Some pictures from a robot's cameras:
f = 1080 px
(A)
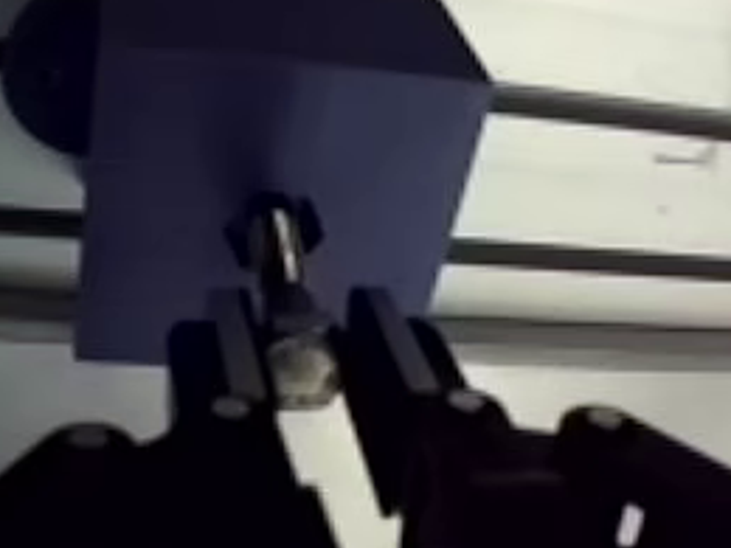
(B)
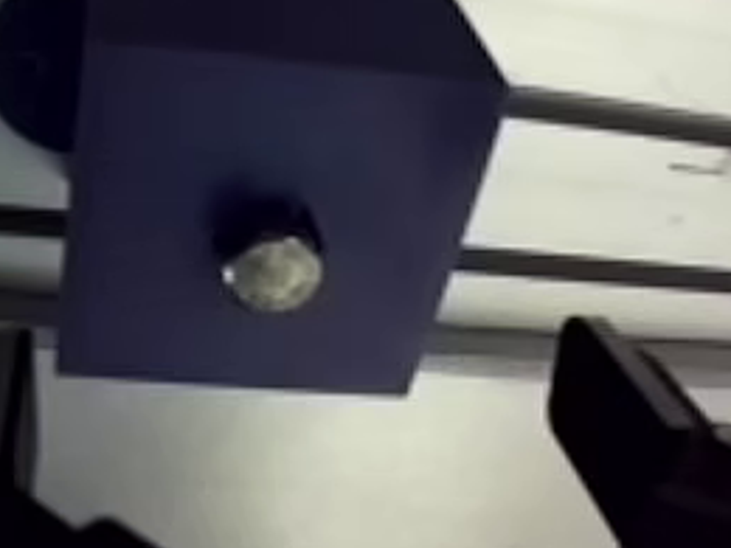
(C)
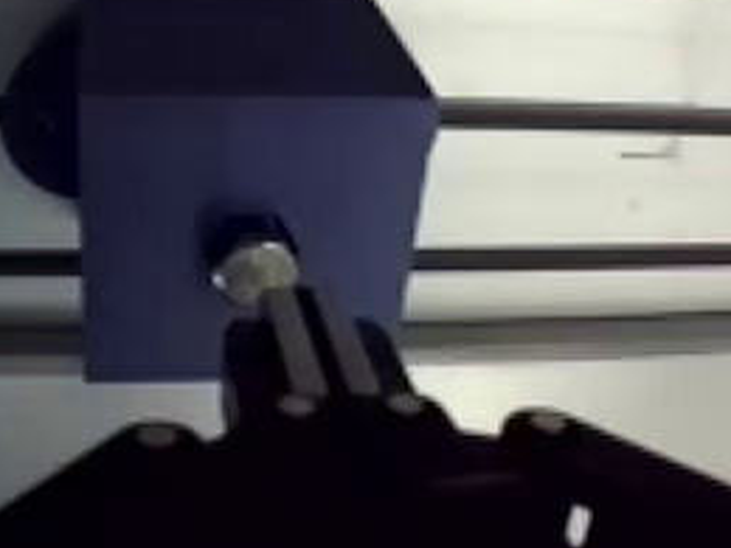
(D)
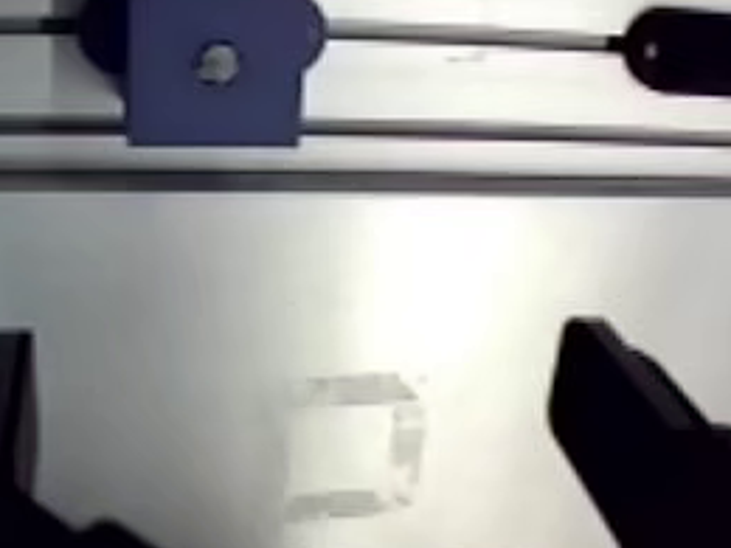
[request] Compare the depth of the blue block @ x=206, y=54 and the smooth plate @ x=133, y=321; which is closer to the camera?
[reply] The blue block.
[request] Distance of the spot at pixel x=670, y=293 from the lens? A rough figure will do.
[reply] 62 cm.
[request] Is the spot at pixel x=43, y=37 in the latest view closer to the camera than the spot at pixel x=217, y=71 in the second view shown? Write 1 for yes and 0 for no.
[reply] 0
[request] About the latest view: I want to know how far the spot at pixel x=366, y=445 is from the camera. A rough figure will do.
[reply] 62 cm.
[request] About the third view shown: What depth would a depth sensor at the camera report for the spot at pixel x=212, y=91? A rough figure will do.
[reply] 22 cm.
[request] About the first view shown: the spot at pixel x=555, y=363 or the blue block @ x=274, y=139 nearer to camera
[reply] The blue block @ x=274, y=139.
